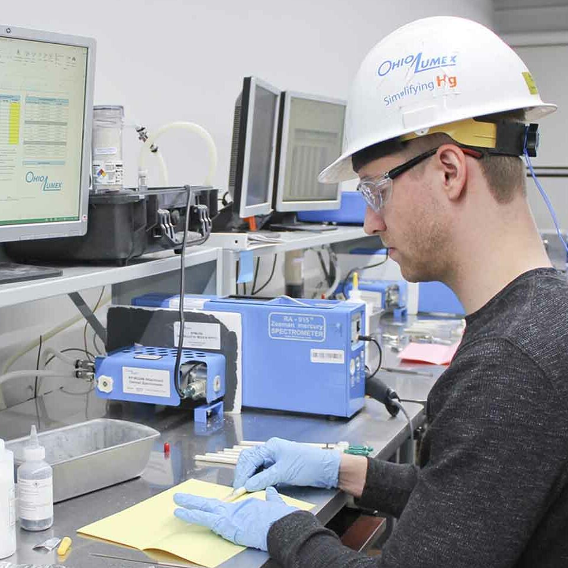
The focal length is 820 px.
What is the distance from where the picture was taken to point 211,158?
230 cm

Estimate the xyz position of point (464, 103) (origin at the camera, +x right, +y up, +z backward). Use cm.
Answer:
(25, 25, -114)

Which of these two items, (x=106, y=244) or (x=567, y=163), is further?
(x=567, y=163)

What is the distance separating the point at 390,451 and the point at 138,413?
1.86 feet

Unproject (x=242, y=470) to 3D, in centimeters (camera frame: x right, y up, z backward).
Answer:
(-7, -33, -143)

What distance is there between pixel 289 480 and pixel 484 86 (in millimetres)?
714

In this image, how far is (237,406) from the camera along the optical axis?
1844 mm

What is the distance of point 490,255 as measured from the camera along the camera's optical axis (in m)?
1.10

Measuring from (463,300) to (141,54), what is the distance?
1.71 m

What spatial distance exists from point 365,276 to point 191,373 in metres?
1.94

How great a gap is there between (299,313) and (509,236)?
0.74 metres

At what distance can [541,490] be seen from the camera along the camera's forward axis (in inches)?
36.9

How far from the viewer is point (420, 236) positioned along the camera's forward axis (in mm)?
1150

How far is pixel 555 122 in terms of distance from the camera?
6768 millimetres

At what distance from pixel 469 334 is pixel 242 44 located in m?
2.28

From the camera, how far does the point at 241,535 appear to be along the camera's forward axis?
1188 millimetres

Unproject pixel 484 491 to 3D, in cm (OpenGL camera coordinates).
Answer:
(23, -24, -94)

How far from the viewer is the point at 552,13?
671cm

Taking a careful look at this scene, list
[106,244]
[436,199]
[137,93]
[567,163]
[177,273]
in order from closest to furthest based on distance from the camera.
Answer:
[436,199], [106,244], [177,273], [137,93], [567,163]

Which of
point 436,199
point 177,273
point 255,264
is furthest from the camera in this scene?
point 255,264

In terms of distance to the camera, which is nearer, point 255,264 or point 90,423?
point 90,423

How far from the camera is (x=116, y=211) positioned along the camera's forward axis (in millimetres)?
1724
